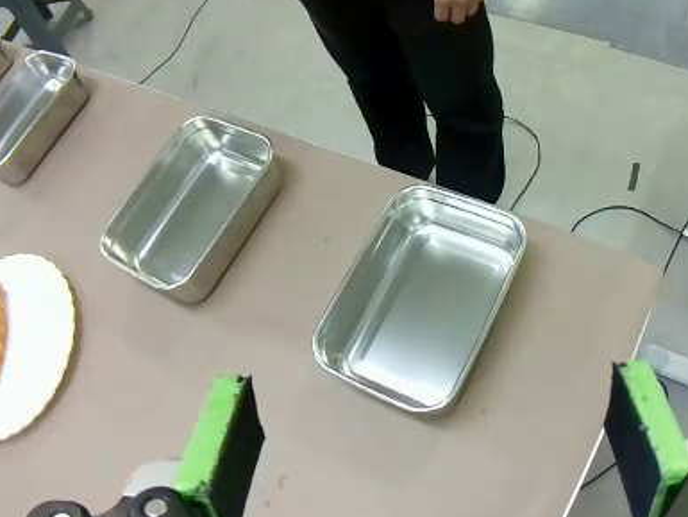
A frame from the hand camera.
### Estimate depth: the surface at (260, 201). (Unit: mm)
about 641 millimeters

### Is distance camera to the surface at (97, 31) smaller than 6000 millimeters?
yes

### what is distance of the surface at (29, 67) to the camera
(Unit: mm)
about 839 millimeters

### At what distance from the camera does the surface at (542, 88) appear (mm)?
about 1754 millimeters

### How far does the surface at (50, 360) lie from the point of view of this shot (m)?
about 0.635 meters

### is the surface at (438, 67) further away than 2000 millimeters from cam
no

